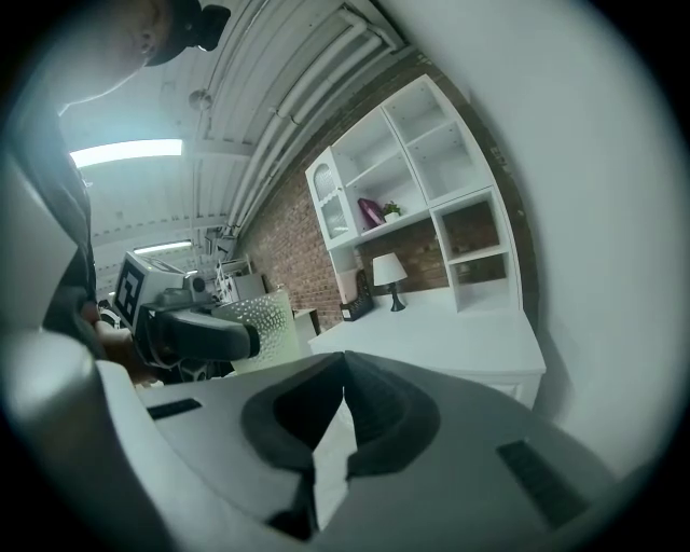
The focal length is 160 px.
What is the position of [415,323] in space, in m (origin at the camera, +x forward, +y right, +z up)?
(0.726, 0.337, -0.239)

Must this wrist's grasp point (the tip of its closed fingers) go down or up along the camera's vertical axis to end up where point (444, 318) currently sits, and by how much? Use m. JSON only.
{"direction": "down", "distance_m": 0.150}

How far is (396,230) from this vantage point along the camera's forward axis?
1.08 m

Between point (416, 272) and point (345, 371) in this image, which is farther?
point (416, 272)

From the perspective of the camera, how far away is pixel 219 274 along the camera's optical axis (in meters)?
3.07

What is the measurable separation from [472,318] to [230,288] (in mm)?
3296

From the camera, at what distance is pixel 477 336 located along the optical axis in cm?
44.7

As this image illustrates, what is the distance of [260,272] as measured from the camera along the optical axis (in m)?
2.94

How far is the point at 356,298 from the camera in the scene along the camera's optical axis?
110.5 centimetres

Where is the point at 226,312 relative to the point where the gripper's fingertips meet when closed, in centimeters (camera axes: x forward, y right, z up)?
(0.1, -8.4, 2.4)

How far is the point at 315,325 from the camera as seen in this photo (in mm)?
1943

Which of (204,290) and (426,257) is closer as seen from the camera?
(204,290)

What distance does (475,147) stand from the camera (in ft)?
1.45

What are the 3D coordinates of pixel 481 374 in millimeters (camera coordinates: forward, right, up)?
(314, 359, -266)

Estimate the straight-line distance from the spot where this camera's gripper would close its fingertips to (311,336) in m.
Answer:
1.92

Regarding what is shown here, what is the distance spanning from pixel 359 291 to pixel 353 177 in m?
0.78

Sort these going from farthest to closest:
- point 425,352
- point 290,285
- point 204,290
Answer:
point 290,285, point 425,352, point 204,290

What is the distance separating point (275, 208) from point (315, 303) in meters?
1.43

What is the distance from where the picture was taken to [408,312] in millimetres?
904

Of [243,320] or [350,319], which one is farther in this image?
[350,319]

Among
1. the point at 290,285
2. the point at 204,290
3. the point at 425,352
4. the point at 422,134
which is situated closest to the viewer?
the point at 204,290

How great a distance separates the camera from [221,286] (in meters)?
3.15

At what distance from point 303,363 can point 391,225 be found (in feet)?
2.85

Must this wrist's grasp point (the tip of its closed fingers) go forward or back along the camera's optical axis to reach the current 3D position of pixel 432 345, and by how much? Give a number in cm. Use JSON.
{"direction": "forward", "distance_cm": 40.9}

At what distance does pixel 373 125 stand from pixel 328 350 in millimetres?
1308

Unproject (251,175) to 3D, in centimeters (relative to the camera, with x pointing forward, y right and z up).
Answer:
(160.6, -111.0, 117.6)

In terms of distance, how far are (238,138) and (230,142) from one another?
0.374ft
